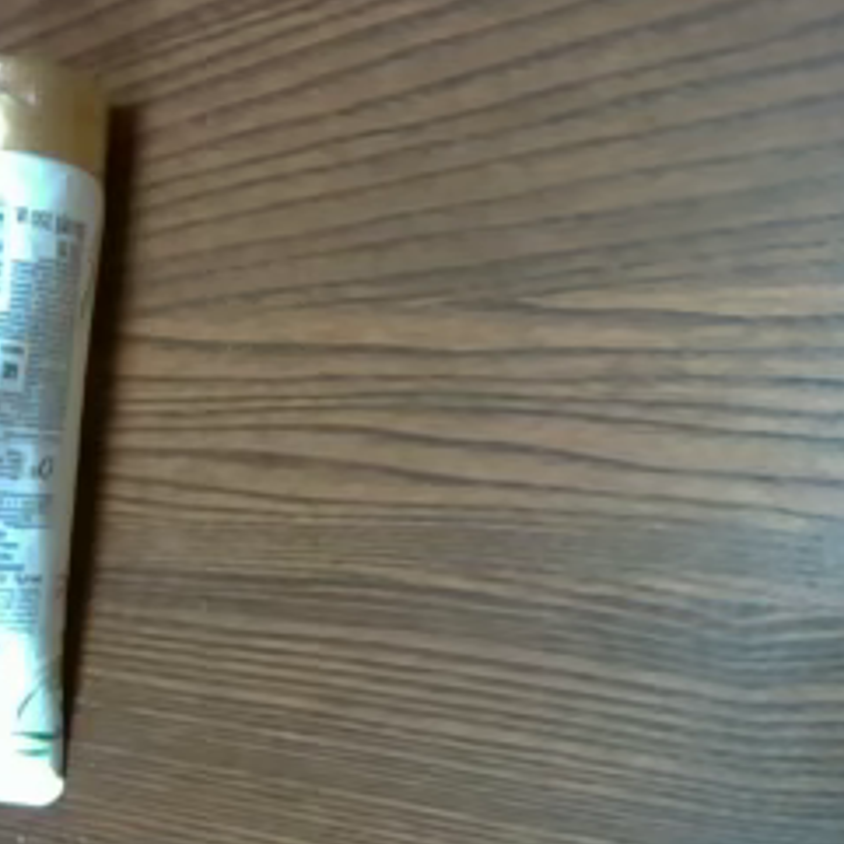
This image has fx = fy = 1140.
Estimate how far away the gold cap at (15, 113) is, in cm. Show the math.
Actual size ~ 2.5 cm
Opposite edges: (10, 148), (24, 58)
Size in pixels = sqrt((24 - 10)**2 + (148 - 58)**2) = 91 px
Depth = focal length * actual size / size in pixels = 1140 * 2.5 / 91 = 31.3 cm
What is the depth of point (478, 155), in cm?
28.8
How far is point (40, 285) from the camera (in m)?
0.303
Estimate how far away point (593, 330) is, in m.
0.277
